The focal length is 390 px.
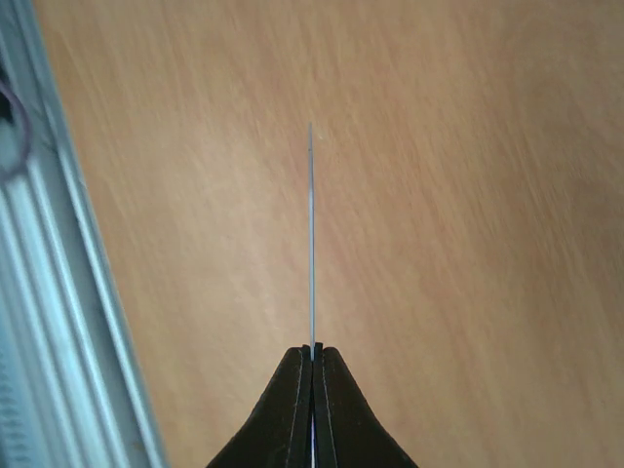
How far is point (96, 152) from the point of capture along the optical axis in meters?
0.309

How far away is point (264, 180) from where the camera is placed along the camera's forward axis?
27.0 centimetres

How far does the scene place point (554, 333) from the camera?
0.225 meters

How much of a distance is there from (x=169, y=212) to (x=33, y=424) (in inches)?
9.36

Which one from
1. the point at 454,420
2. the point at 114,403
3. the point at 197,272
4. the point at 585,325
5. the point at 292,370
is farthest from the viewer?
the point at 114,403

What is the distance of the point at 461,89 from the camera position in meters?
0.232

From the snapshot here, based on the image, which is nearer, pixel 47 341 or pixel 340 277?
pixel 340 277

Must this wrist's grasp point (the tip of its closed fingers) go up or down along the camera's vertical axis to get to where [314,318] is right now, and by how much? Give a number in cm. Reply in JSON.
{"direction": "down", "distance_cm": 2.5}

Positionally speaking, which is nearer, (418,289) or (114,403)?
(418,289)

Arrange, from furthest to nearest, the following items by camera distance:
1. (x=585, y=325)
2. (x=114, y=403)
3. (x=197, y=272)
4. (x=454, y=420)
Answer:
1. (x=114, y=403)
2. (x=197, y=272)
3. (x=454, y=420)
4. (x=585, y=325)

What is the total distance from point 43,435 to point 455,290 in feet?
1.217

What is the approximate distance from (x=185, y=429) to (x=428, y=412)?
0.611ft

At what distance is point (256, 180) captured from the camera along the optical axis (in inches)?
10.68

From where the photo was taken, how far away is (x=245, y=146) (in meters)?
0.273

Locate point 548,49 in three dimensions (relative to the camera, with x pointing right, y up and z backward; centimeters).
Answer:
(13.7, 10.5, -21.8)

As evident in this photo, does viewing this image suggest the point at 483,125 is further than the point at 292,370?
Yes

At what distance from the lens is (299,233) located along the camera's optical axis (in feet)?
0.869

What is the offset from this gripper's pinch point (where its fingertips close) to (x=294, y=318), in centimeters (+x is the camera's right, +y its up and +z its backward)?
(-1.1, -2.7, -17.4)

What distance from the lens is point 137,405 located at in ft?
1.038

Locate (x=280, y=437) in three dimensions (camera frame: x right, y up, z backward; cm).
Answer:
(-0.4, -3.1, -5.7)

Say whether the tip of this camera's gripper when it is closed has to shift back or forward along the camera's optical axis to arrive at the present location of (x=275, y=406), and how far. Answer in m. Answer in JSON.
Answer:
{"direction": "back", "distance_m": 0.031}

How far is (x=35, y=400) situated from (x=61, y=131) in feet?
0.782

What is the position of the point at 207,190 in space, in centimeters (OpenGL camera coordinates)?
(-7.5, 3.0, -28.3)

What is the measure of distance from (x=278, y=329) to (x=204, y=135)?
5.94 inches

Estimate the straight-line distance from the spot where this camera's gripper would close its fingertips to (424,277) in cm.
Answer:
16.5

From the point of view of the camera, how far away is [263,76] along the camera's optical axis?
266mm

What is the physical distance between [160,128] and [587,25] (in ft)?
0.928
